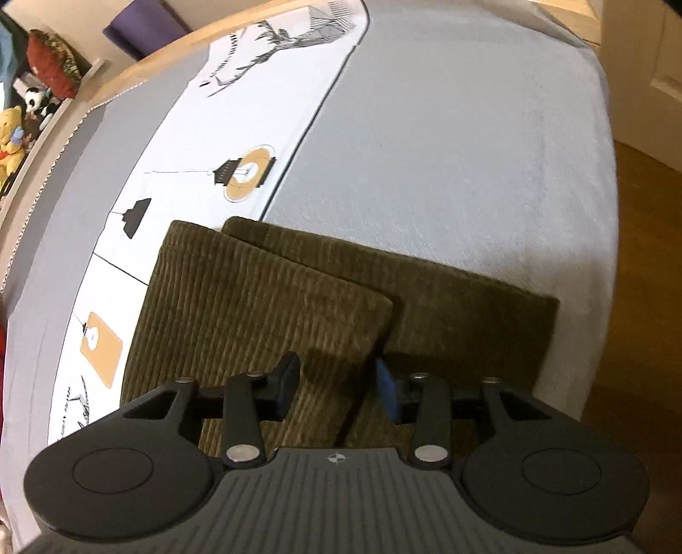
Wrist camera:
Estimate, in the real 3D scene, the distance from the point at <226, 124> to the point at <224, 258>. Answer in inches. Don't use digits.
ten inches
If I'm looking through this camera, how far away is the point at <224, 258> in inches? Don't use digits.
seven inches
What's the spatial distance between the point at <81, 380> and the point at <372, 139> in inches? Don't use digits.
seventeen inches
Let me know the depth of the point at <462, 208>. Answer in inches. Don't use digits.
eight inches
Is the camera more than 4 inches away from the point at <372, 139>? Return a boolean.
true
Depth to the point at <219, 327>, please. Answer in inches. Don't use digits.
seven inches
